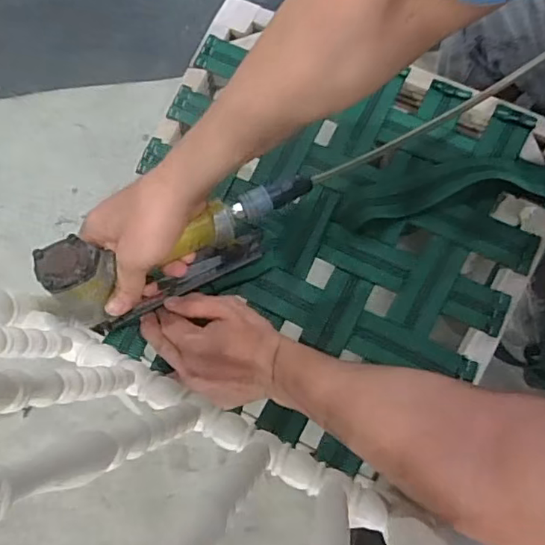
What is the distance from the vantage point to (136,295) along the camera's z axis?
48.4cm

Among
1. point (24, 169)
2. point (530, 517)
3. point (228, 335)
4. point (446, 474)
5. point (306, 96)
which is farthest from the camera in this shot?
point (24, 169)

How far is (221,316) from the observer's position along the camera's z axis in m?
0.525

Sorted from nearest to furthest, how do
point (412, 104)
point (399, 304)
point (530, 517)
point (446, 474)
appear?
point (530, 517)
point (446, 474)
point (399, 304)
point (412, 104)

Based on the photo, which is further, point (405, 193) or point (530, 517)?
point (405, 193)

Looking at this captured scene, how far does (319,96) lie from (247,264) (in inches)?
8.82

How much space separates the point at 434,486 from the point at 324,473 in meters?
0.101

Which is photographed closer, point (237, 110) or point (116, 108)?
point (237, 110)

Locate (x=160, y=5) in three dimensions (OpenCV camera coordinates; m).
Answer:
(-0.254, -0.608, 1.261)

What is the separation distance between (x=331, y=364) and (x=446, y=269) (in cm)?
18.8

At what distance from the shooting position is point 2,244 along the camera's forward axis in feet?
3.525

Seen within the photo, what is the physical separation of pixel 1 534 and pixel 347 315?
0.732 metres

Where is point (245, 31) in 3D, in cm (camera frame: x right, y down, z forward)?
(-3.4, -29.7, 68.2)

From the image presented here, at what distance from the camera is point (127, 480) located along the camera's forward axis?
923 mm

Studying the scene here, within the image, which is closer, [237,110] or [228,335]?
[237,110]

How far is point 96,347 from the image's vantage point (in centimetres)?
47.3

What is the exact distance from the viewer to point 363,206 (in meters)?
0.599

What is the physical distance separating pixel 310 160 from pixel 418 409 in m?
0.330

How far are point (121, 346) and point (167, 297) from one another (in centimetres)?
6.9

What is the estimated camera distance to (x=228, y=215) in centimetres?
50.6

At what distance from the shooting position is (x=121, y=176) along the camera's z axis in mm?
1110

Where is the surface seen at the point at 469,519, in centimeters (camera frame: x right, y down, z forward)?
(12.1, 15.2, 34.0)

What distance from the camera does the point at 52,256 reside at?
46.1 cm
